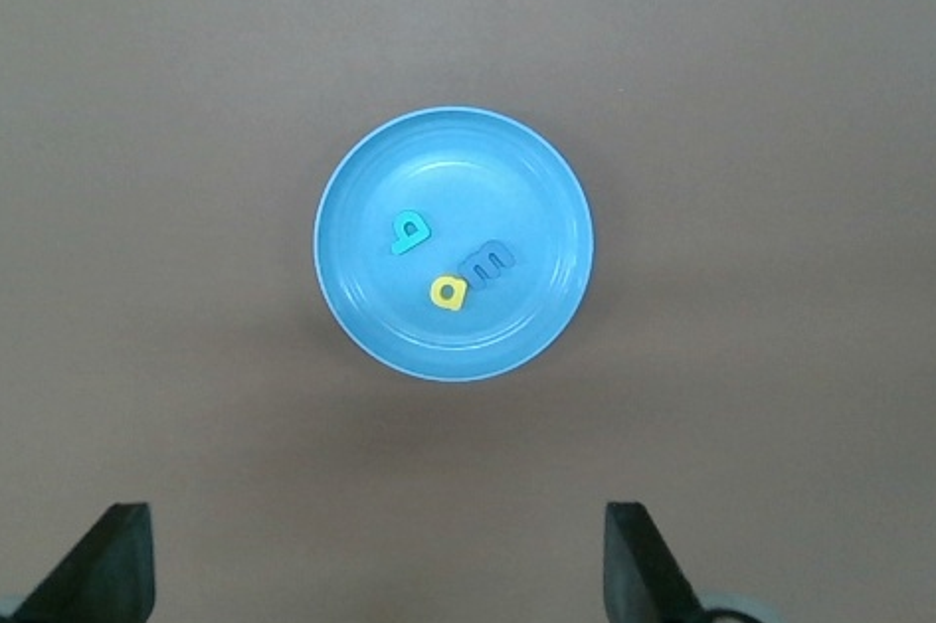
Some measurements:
Which way should the end effector shift to line up with the blue plate at column 487, row 186, left or right?
=> right
What's the vertical misalignment between the gripper heading and the blue plate at column 487, row 186, seen in the wrist cam? Measure in cm.
=> up: 5.9 cm
Give me the range from the camera to the blue plate at column 487, row 186. Measure in cm.
=> approx. 55.8 cm
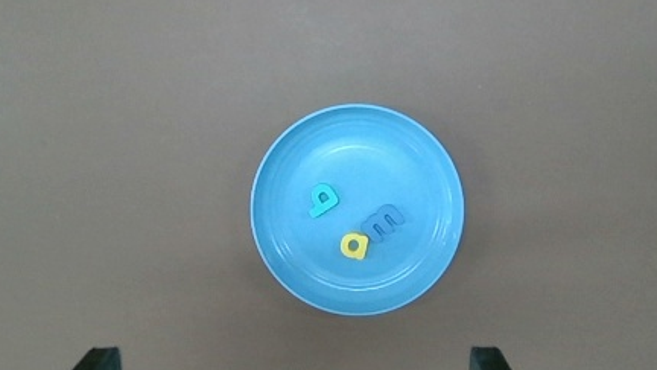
Which way should the end effector shift to line up with the blue plate at column 379, row 160, left or right?
=> right
What's the vertical misalignment between the gripper heading and the blue plate at column 379, row 160, seen in the wrist cam? Measure in cm.
=> up: 0.5 cm
Give me the range from the camera to the blue plate at column 379, row 160. Measure in cm.
=> approx. 56.3 cm
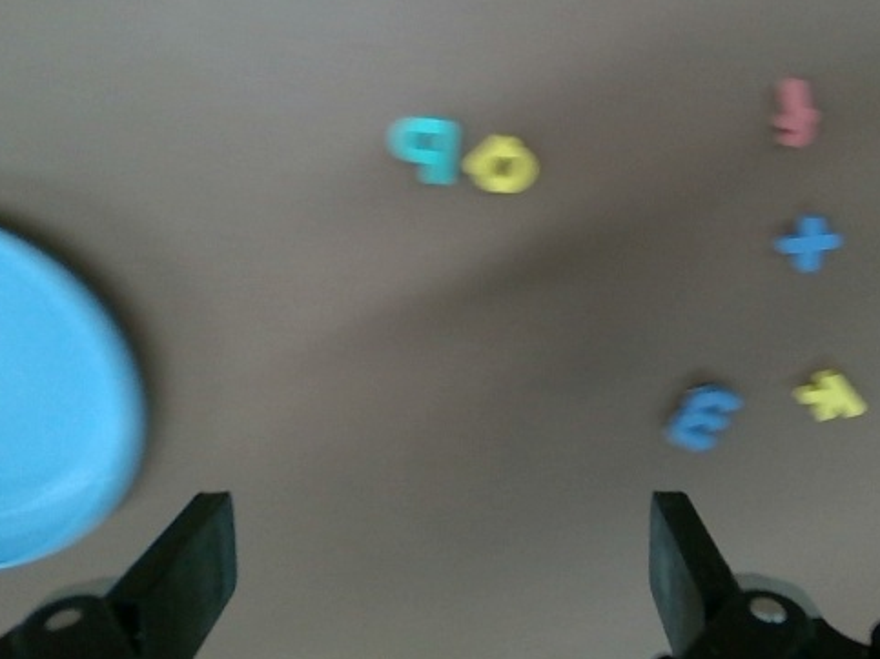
Which way should the end effector shift to line up with the blue plate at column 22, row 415, left or right?
=> left
Give me the range from the camera to the blue plate. Measure in cm.
=> approx. 36.0 cm
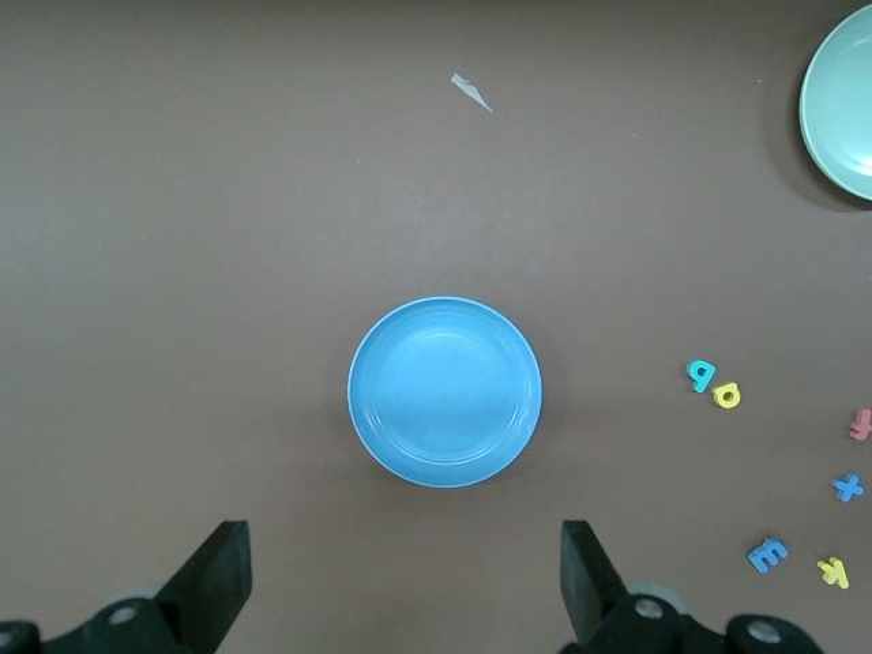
Which way should the end effector shift to line up with the blue plate at column 443, row 378, left or right?
=> right
Give me the range from the camera to the blue plate at column 443, row 378. Measure in cm.
=> approx. 55.7 cm
